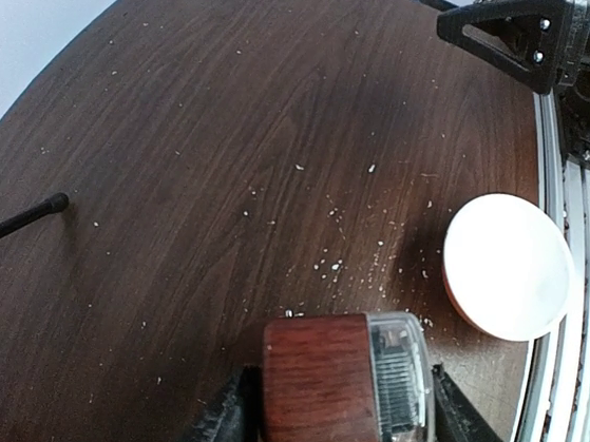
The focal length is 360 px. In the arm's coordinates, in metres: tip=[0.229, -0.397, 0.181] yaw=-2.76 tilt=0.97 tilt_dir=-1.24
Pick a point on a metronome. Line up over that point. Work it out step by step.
Metronome: at (343, 376)
Going straight down, the gripper lands at: (340, 387)
Error right in the picture: about -0.001 m
Error up in the picture: about 0.003 m
Picture right, in the arm's axes = (cos(yaw), sin(yaw)) = (cos(-2.76), sin(-2.76)) = (-0.928, -0.372)
Picture up, in the arm's axes = (-sin(yaw), cos(yaw)) = (0.372, -0.928)
Move = error right * picture right + error up * picture up = -0.001 * (-0.928, -0.372) + 0.003 * (0.372, -0.928) = (0.002, -0.002) m
Goal = tip + move = (0.229, -0.397) + (0.002, -0.002) = (0.231, -0.399) m
Length of the move = sqrt(0.002^2 + (-0.002)^2) = 0.003 m
Lined up before the move (within 0.02 m)? 0.003 < 0.02, so yes
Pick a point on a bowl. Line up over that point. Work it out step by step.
Bowl: at (510, 265)
Going straight down, the gripper lands at: (340, 387)
Error right in the picture: about 0.157 m
Error up in the picture: about 0.096 m
Picture right, in the arm's axes = (cos(yaw), sin(yaw)) = (cos(-2.76), sin(-2.76)) = (-0.928, -0.372)
Picture up, in the arm's axes = (-sin(yaw), cos(yaw)) = (0.372, -0.928)
Move = error right * picture right + error up * picture up = 0.157 * (-0.928, -0.372) + 0.096 * (0.372, -0.928) = (-0.110, -0.147) m
Goal = tip + move = (0.229, -0.397) + (-0.110, -0.147) = (0.119, -0.544) m
Length of the move = sqrt((-0.110)^2 + (-0.147)^2) = 0.184 m
Lined up before the move (within 0.02 m)? 0.184 >= 0.02, so no
